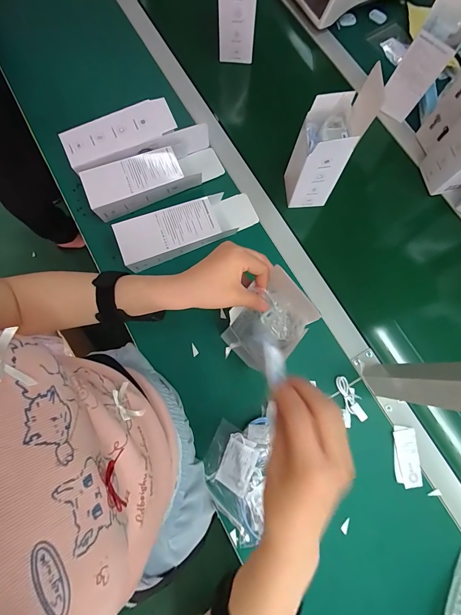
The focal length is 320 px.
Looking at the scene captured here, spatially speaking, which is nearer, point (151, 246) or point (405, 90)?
point (151, 246)

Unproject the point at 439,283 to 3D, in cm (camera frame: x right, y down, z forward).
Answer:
(55.1, -6.6, 82.4)

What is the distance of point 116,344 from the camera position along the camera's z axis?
56.4 centimetres

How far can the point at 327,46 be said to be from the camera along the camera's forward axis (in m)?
0.680

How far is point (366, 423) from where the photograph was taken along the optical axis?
53.0cm

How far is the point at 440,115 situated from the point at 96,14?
0.818 metres

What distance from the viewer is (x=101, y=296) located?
1.139ft

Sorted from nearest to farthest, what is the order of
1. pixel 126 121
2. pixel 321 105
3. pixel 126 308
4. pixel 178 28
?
pixel 126 308 < pixel 321 105 < pixel 126 121 < pixel 178 28

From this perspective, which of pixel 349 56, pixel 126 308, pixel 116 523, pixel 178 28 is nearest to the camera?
pixel 116 523

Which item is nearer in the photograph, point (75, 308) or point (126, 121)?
point (75, 308)

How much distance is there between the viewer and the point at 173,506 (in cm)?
39.6

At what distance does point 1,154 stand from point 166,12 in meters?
0.848

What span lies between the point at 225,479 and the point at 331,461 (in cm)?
32.1

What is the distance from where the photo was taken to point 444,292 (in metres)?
0.818

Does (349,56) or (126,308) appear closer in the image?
(126,308)

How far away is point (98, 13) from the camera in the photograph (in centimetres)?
71.7

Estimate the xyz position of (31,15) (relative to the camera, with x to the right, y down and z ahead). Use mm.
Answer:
(-455, -670, 671)

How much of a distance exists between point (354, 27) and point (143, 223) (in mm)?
682

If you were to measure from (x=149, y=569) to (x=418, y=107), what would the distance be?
0.874 m

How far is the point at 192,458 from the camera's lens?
0.442m

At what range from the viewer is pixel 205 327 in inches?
21.42

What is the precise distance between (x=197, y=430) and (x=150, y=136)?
49.7 centimetres

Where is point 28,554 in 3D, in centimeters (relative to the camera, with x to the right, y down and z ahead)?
(-10.8, 13.0, 18.5)
